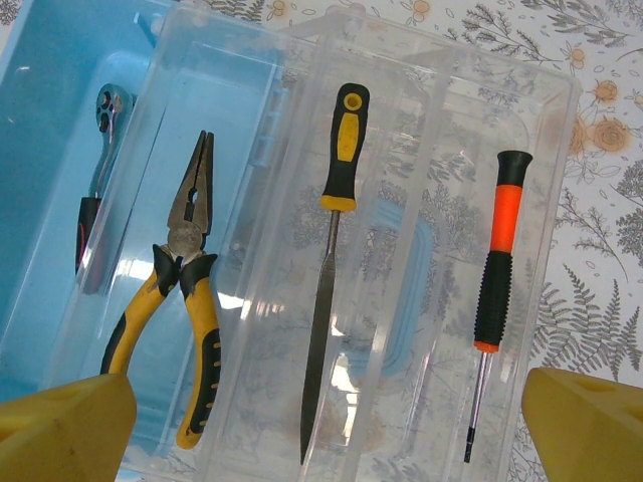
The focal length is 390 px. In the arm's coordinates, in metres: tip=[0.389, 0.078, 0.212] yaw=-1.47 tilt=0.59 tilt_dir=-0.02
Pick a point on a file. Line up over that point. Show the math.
File: pixel (324, 306)
Where the gripper would land: (312, 347)
Gap right in the picture ≈ 0.005 m
Gap up in the picture ≈ 0.019 m
Picture right, in the arm's axes = (cos(yaw), sin(yaw)) = (cos(-1.47), sin(-1.47)) = (0.101, -0.995)
Picture up, in the arm's axes = (-sin(yaw), cos(yaw)) = (0.995, 0.101)
Move = gap right × picture right + gap up × picture up = 0.005 × (0.101, -0.995) + 0.019 × (0.995, 0.101) = (0.019, -0.003) m
Target = tip + move = (0.389, 0.078) + (0.019, -0.003) = (0.408, 0.075) m
Distance to move = √(0.019² + (-0.003)²) = 0.019 m
Lined up before the move (within 0.02 m)? 0.019 < 0.02, so yes
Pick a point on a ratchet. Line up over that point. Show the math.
Ratchet: pixel (100, 171)
Where the gripper would land: (312, 347)
Gap right in the picture ≈ -0.146 m
Gap up in the picture ≈ 0.114 m
Picture right, in the arm's axes = (cos(yaw), sin(yaw)) = (cos(-1.47), sin(-1.47)) = (0.101, -0.995)
Picture up, in the arm's axes = (-sin(yaw), cos(yaw)) = (0.995, 0.101)
Move = gap right × picture right + gap up × picture up = -0.146 × (0.101, -0.995) + 0.114 × (0.995, 0.101) = (0.099, 0.157) m
Target = tip + move = (0.389, 0.078) + (0.099, 0.157) = (0.488, 0.235) m
Distance to move = √(0.099² + 0.157²) = 0.186 m
Lined up before the move (within 0.02 m)? 0.186 ≥ 0.02, so no
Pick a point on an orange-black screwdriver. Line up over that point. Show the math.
Orange-black screwdriver: pixel (497, 282)
Where the gripper would land: (312, 347)
Gap right in the picture ≈ 0.084 m
Gap up in the picture ≈ 0.028 m
Picture right, in the arm's axes = (cos(yaw), sin(yaw)) = (cos(-1.47), sin(-1.47)) = (0.101, -0.995)
Picture up, in the arm's axes = (-sin(yaw), cos(yaw)) = (0.995, 0.101)
Move = gap right × picture right + gap up × picture up = 0.084 × (0.101, -0.995) + 0.028 × (0.995, 0.101) = (0.036, -0.081) m
Target = tip + move = (0.389, 0.078) + (0.036, -0.081) = (0.425, -0.003) m
Distance to move = √(0.036² + (-0.081)²) = 0.089 m
Lined up before the move (within 0.02 m)? 0.089 ≥ 0.02, so no
